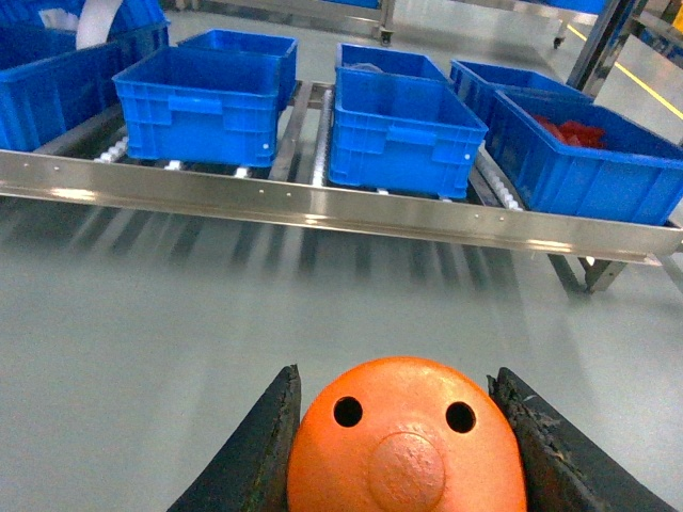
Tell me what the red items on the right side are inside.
a blue bin

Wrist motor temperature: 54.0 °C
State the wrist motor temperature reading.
54.0 °C

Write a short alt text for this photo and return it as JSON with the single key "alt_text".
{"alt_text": "Blue plastic bins on a metal roller rack, seen past an orange and black gripper"}

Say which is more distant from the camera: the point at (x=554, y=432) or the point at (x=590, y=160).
That would be the point at (x=590, y=160).

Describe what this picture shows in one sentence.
A gripper with an orange rounded part between dark jaws faces a metal roller rack holding several blue plastic bins above a smooth grey floor.

